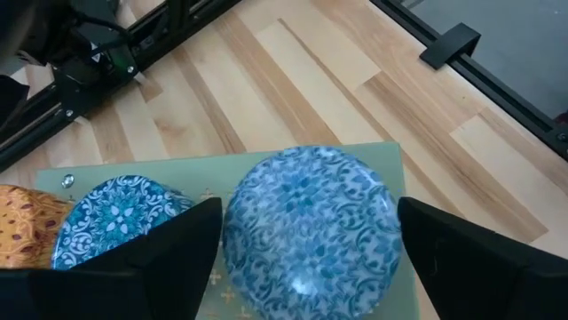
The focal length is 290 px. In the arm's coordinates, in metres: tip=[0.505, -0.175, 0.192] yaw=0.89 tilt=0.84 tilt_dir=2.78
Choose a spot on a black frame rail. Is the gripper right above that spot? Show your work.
Black frame rail: at (548, 132)
Going straight down, the gripper lands at: (365, 262)
Error right in the image ≈ 0.181 m
Error up in the image ≈ 0.110 m
Image right, in the arm's axes = (cos(yaw), sin(yaw)) = (cos(0.89), sin(0.89)) = (0.629, 0.777)
Image up, in the arm's axes = (-sin(yaw), cos(yaw)) = (-0.777, 0.629)
Move = error right · image right + error up · image up = 0.181 · (0.629, 0.777) + 0.110 · (-0.777, 0.629) = (0.028, 0.210) m
New position = tip + move = (0.505, -0.175) + (0.028, 0.210) = (0.533, 0.035) m
Distance to move = √(0.028² + 0.210²) = 0.212 m
Lined up (within 0.02 m)? 0.212 ≥ 0.02, so no
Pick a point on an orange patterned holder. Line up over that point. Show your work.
Orange patterned holder: at (34, 212)
Going straight down, the gripper lands at: (365, 262)
Error right in the image ≈ -0.150 m
Error up in the image ≈ 0.011 m
Image right, in the arm's axes = (cos(yaw), sin(yaw)) = (cos(0.89), sin(0.89)) = (0.629, 0.777)
Image up, in the arm's axes = (-sin(yaw), cos(yaw)) = (-0.777, 0.629)
Move = error right · image right + error up · image up = -0.150 · (0.629, 0.777) + 0.011 · (-0.777, 0.629) = (-0.103, -0.110) m
New position = tip + move = (0.505, -0.175) + (-0.103, -0.110) = (0.402, -0.285) m
Distance to move = √((-0.103)² + (-0.110)²) = 0.151 m
Lined up before the move (within 0.02 m)? 0.151 ≥ 0.02, so no
